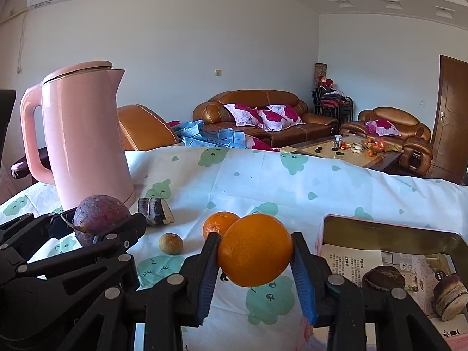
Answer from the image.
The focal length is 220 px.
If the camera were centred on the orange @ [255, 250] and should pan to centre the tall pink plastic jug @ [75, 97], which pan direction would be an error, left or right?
right
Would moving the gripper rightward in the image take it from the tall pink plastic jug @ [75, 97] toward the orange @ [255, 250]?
yes
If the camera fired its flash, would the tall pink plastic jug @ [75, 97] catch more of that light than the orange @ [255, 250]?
no
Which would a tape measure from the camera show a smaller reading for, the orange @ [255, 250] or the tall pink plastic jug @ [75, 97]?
the orange
